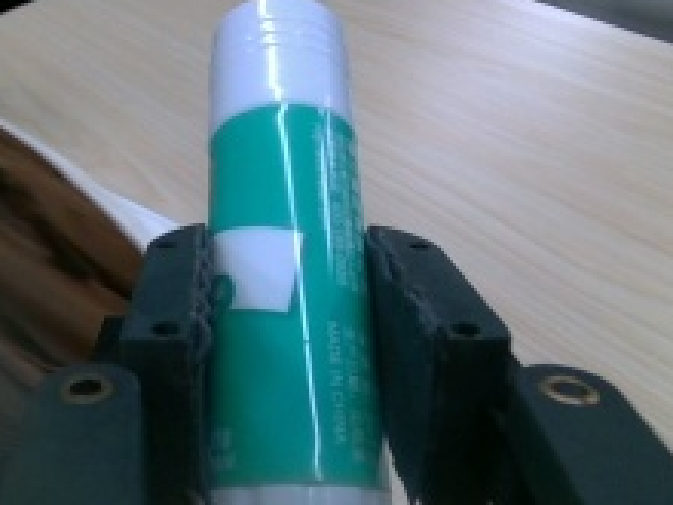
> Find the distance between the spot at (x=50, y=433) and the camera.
The spot at (x=50, y=433) is at a depth of 6 centimeters.
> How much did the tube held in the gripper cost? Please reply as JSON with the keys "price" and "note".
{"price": null, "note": "The photo doesn't show what it cost, so I can't tell."}
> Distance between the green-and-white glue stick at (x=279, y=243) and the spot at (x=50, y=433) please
The distance from the green-and-white glue stick at (x=279, y=243) to the spot at (x=50, y=433) is 5 centimeters.
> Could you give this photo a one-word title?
Gripped
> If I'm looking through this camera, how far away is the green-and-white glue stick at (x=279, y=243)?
From the look of it, the green-and-white glue stick at (x=279, y=243) is 10 centimeters from the camera.
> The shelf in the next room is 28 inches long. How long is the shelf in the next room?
28 inches long
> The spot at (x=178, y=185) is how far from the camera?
The photo places the spot at (x=178, y=185) at a depth of 38 centimeters.
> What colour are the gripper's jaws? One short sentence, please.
The gripper's jaws are very dark, close to black.
